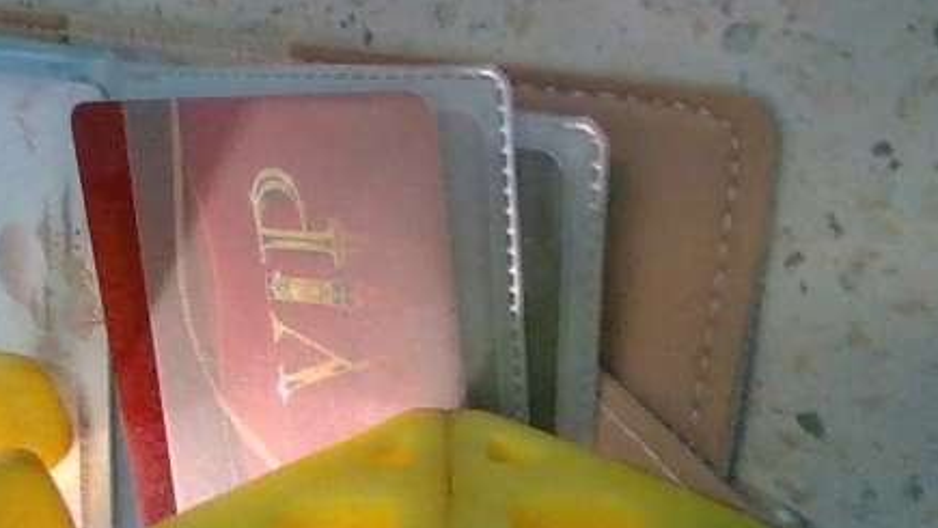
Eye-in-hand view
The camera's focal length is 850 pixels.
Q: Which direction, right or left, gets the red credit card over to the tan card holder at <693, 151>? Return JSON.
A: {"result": "right"}
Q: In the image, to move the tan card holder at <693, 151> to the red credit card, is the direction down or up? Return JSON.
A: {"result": "down"}
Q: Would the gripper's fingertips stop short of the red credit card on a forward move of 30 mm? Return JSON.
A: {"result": false}
